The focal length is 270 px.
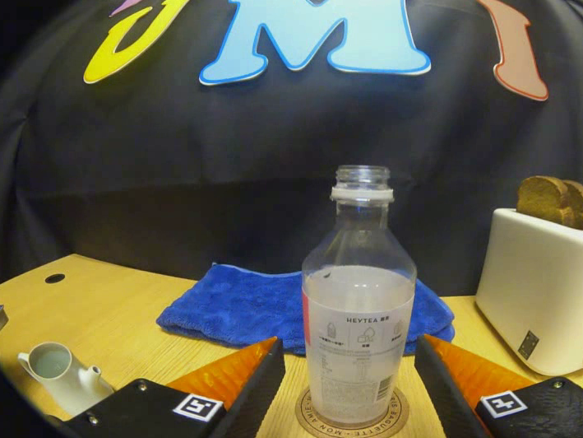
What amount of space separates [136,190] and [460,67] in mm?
597

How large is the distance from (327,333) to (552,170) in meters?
0.50

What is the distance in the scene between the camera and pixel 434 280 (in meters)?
0.35

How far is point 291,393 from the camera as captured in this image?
0.592ft

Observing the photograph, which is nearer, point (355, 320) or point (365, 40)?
point (355, 320)

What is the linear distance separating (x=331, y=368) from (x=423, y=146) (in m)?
0.33

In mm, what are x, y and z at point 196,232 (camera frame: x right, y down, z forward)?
(-158, 23, 413)

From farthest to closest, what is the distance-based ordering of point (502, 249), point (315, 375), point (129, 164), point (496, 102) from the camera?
point (129, 164) > point (496, 102) > point (502, 249) > point (315, 375)

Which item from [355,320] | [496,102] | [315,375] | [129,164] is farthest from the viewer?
[129,164]

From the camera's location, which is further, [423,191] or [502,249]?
[423,191]

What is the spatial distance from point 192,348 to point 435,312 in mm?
276

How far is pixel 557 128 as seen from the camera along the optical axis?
10.27 inches

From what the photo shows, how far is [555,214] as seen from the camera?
0.510ft

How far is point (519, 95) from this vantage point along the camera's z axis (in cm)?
26.9

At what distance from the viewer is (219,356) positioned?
23.7cm

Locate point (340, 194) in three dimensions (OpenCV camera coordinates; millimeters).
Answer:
(22, -13, 120)

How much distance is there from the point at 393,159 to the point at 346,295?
28.6 centimetres

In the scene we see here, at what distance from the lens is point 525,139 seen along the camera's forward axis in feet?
0.93

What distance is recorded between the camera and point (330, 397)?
121 millimetres

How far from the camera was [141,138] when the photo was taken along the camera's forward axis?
1.294ft

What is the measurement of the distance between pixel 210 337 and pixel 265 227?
0.20 metres

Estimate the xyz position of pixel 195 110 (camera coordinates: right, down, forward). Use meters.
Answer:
(-0.164, -0.195, 0.370)

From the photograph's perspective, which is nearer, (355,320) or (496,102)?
(355,320)
